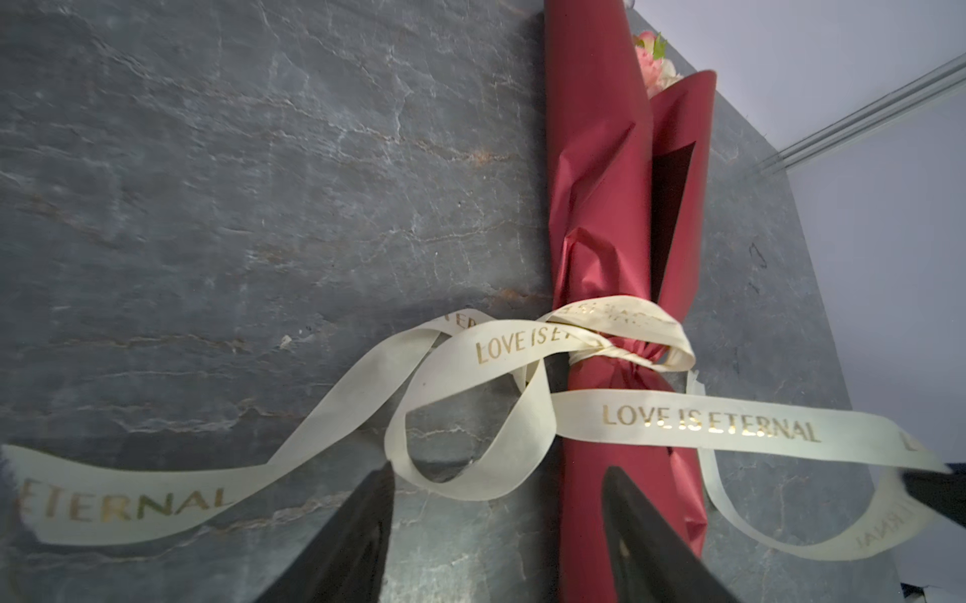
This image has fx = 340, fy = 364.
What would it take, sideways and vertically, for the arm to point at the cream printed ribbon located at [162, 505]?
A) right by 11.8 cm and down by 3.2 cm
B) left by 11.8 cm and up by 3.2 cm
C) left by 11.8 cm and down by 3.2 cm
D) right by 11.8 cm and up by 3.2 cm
C) left by 11.8 cm and down by 3.2 cm
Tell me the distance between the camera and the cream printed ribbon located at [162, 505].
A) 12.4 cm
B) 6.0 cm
A) 12.4 cm
